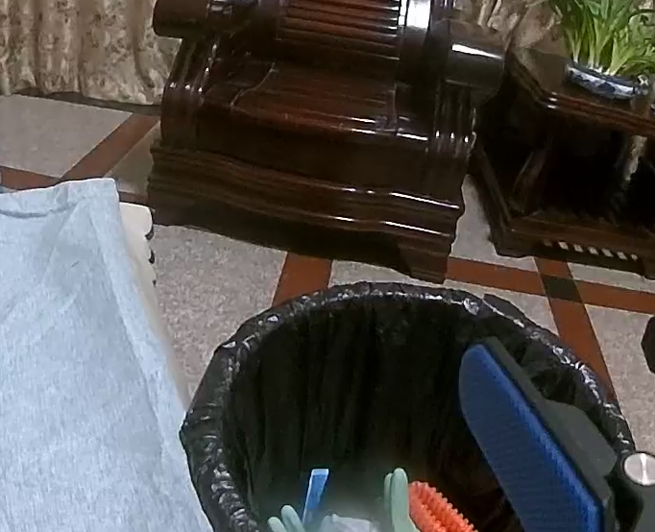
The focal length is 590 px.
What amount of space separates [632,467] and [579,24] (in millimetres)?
1722

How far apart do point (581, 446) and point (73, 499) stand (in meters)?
0.34

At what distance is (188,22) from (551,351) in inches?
44.08

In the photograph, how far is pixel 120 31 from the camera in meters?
2.07

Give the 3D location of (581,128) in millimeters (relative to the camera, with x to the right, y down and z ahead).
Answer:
(795, -392, 1670)

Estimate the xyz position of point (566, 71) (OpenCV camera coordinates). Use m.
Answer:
(0.712, -0.532, 1.556)

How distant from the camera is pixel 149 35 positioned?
2.08 meters

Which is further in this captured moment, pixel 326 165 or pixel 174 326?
pixel 326 165

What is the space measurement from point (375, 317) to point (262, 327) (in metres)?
0.11

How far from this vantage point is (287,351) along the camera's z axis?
0.49 metres

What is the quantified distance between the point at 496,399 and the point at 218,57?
145.8 cm

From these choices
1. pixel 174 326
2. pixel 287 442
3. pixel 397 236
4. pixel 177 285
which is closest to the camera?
pixel 287 442

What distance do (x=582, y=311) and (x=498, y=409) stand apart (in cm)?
156.2

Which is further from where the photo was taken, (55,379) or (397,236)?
(397,236)

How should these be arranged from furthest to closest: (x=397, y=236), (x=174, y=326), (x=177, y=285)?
1. (x=397, y=236)
2. (x=177, y=285)
3. (x=174, y=326)

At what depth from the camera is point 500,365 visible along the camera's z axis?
0.356ft

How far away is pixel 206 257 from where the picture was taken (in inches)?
57.06

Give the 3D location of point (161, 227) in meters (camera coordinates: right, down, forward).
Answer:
(-0.440, -0.101, 1.534)

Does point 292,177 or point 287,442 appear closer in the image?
point 287,442

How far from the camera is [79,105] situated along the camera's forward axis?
2.14 meters

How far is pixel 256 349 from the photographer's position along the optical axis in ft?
1.49

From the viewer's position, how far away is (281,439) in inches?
20.91

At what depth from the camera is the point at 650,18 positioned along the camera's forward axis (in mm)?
1533
